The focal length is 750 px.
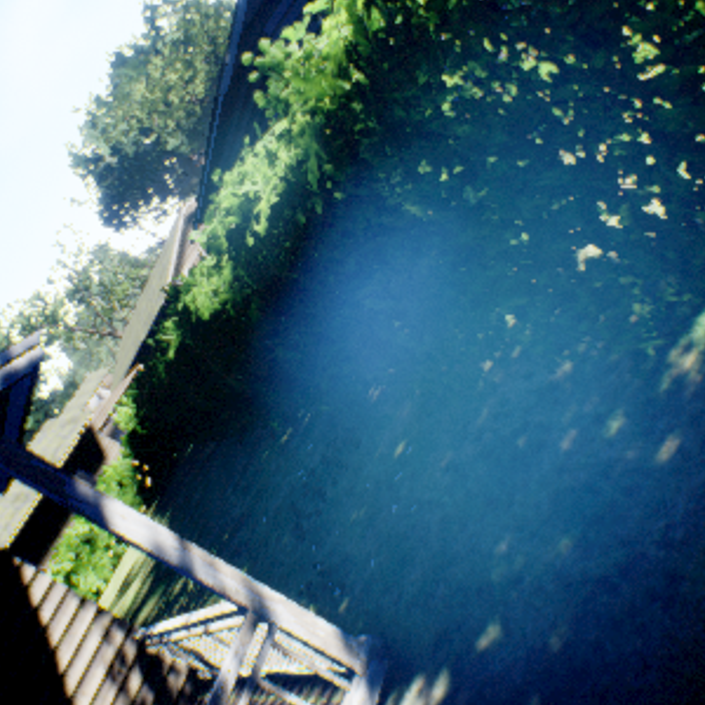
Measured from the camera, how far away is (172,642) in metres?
9.24

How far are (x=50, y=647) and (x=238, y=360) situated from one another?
437 cm

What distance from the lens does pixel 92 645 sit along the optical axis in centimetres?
987

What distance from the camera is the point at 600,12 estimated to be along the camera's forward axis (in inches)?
99.9

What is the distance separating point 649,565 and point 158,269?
47739mm

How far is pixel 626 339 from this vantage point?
15.0ft

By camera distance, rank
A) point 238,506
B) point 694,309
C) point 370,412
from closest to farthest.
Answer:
point 694,309 < point 370,412 < point 238,506

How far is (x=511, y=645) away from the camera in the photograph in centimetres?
501

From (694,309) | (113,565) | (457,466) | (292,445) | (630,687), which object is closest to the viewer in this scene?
(630,687)

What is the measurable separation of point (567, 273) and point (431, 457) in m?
3.26

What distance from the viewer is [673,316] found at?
17.0ft

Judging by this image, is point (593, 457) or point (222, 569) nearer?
point (593, 457)

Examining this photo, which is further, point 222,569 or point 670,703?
point 222,569

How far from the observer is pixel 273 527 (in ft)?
38.5

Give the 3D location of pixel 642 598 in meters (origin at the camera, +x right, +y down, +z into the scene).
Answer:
(1.46, 1.22, 4.20)

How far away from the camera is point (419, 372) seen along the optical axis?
7.51 metres

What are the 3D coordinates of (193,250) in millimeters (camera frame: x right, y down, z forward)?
(-9810, -6376, 45111)

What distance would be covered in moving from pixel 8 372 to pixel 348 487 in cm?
512

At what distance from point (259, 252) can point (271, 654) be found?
371 cm

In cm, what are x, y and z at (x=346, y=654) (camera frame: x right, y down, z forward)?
(-7, 223, 610)

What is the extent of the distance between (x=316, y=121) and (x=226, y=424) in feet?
45.5

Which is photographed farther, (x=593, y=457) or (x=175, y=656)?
(x=175, y=656)

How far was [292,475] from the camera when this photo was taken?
12.4m
